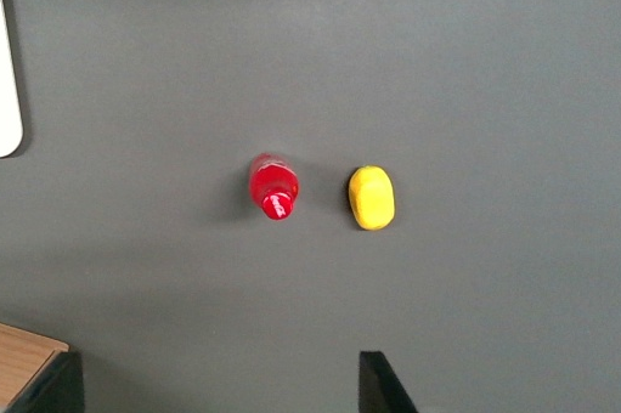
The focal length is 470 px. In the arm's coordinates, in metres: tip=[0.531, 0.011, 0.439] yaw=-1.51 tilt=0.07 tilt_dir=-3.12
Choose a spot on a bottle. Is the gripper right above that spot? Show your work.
Bottle: pixel (272, 177)
Where the gripper would land: (239, 169)
Error right in the image ≈ 0.037 m
Error up in the image ≈ 0.009 m
Image right, in the arm's axes = (cos(yaw), sin(yaw)) = (cos(-1.51), sin(-1.51)) = (0.061, -0.998)
Image up, in the arm's axes = (-sin(yaw), cos(yaw)) = (0.998, 0.061)
Move = error right × image right + error up × image up = 0.037 × (0.061, -0.998) + 0.009 × (0.998, 0.061) = (0.011, -0.036) m
Target = tip + move = (0.531, 0.011) + (0.011, -0.036) = (0.542, -0.025) m
Distance to move = √(0.011² + (-0.036)²) = 0.038 m
Lined up (within 0.02 m)? 0.038 ≥ 0.02, so no
